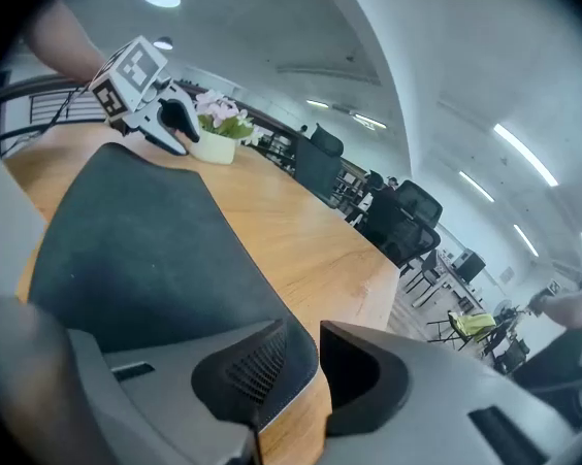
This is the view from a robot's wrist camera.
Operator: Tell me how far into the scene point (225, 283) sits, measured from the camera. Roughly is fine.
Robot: ~15 centimetres
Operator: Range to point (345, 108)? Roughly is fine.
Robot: ~435 centimetres
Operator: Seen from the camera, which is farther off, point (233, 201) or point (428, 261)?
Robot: point (428, 261)
